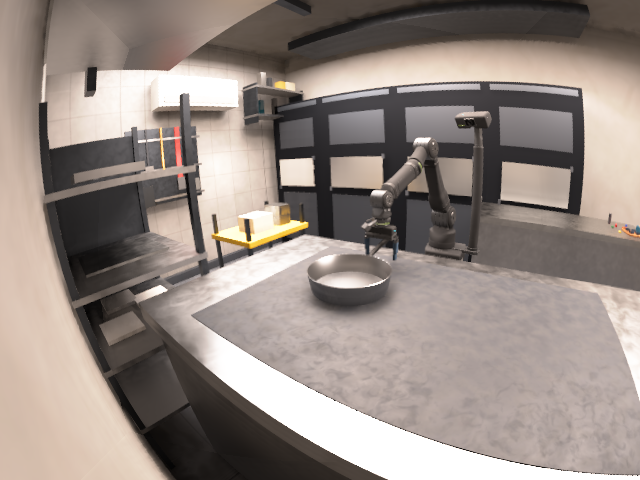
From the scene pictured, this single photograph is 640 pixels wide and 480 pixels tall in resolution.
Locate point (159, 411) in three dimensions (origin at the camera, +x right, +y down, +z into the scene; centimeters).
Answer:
(-72.9, 77.9, 97.2)

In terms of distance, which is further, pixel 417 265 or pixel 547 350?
pixel 417 265

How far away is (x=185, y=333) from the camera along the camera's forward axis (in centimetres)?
69.7

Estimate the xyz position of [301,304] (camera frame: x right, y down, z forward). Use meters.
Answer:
(-0.056, 0.196, 0.840)

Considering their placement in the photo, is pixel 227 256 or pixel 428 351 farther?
pixel 227 256

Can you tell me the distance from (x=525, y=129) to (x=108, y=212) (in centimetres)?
333.1

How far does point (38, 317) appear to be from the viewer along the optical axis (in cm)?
16.1

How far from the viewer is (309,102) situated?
11.071 ft

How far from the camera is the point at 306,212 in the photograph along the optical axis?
3.917 meters

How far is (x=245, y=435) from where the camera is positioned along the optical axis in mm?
678

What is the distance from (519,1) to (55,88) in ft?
14.916

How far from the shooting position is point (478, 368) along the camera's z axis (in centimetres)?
50.3

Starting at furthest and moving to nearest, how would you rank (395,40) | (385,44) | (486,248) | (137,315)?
(385,44) > (395,40) > (486,248) > (137,315)

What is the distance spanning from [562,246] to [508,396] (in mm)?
1862

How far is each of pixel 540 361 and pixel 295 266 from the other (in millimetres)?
916

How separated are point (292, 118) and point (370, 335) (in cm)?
354.9

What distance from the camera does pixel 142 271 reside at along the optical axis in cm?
89.8

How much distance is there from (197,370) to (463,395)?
2.045 feet

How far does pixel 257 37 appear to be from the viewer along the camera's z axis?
2.984 meters

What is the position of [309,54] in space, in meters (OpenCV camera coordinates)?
(-0.148, -2.608, 3.378)

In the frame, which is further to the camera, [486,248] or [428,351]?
[486,248]

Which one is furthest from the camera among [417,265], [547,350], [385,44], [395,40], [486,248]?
[385,44]

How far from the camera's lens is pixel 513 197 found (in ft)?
7.380
